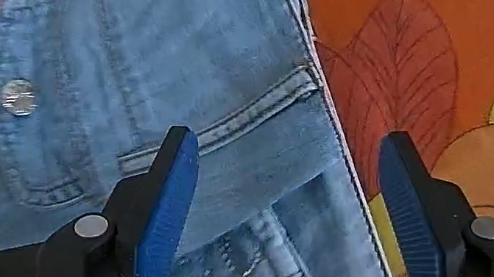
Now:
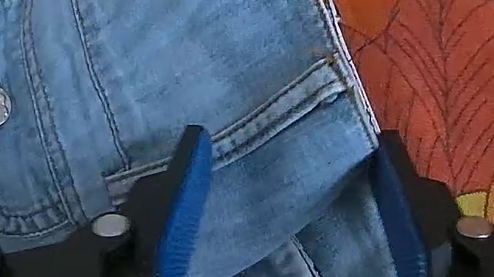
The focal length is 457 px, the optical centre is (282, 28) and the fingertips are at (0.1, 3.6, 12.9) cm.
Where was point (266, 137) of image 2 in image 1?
[255, 123]
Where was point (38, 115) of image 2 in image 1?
[64, 106]
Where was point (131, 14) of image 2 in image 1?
[148, 26]
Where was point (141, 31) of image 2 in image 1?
[156, 40]
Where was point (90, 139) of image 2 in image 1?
[109, 127]
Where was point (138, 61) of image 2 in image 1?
[153, 64]
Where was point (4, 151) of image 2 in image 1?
[31, 136]
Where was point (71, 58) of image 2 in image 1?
[96, 60]
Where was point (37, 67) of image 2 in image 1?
[65, 66]
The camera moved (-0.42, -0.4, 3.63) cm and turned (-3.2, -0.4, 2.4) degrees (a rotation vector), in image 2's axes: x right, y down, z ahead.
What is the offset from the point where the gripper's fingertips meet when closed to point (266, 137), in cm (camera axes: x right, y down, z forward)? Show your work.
In image 1: (255, 123)
Lens distortion: small
Corrected for the turn = (255, 123) rotated by (3.2, 0.4, -2.4) degrees = (262, 98)
Disparity in y = 98 - 137 = -39 px
Pixels from centre = 98 - 28 = 70 px
Depth = (focal length × move down - pixels from centre × move ahead) / disparity = (457 × (-0.4) - 70 × 3.63) / (-39) = (-182.8 - 254.1) / (-39) = -436.9 / (-39) = 11.2 cm
Right of the camera = (x - centre x) × depth / focal length = (266 - 282) × 11.2 / 457 = -0.4 cm
Down from the camera = (y - centre y) × depth / focal length = (137 - 28) × 11.2 / 457 = 2.7 cm
Offset = (right, down, depth) - fingertips = (-0.4, 2.7, 11.2) - (0.1, 3.6, 12.9) = (-0.5, -0.9, -1.7) cm
Between the fingers? maybe
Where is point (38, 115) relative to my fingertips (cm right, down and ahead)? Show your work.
In image 1: (64, 106)
Lens distortion: too large to triangulate
Estimated depth ≈ 14.4 cm
Right of the camera ≈ -8.7 cm
Down from the camera ≈ 3.1 cm
Offset = (right, down, depth) - fingertips = (-8.7, 3.1, 14.4) - (0.1, 3.6, 12.9) = (-8.8, -0.5, 1.5) cm
Between the fingers? no
